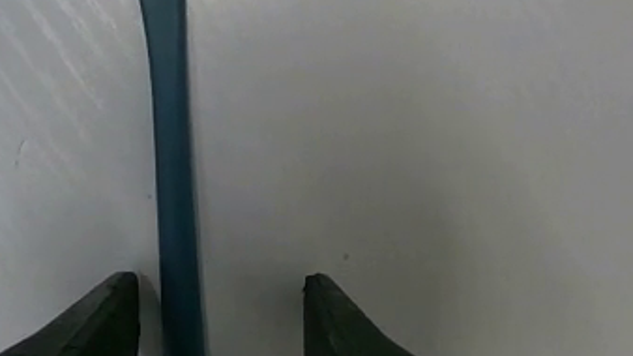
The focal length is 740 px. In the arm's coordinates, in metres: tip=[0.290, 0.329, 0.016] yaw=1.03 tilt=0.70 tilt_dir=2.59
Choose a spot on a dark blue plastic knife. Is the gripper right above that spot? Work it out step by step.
Dark blue plastic knife: at (176, 165)
Going straight down, the gripper lands at: (218, 288)
Gap right in the picture ≈ -0.008 m
Gap up in the picture ≈ 0.025 m
Picture right, in the arm's axes = (cos(yaw), sin(yaw)) = (cos(1.03), sin(1.03)) = (0.515, 0.857)
Picture up, in the arm's axes = (-sin(yaw), cos(yaw)) = (-0.857, 0.515)
Move = gap right × picture right + gap up × picture up = -0.008 × (0.515, 0.857) + 0.025 × (-0.857, 0.515) = (-0.026, 0.006) m
New position = tip + move = (0.290, 0.329) + (-0.026, 0.006) = (0.264, 0.335) m
Distance to move = √((-0.026)² + 0.006²) = 0.027 m
Lined up (within 0.02 m)? 0.027 ≥ 0.02, so no
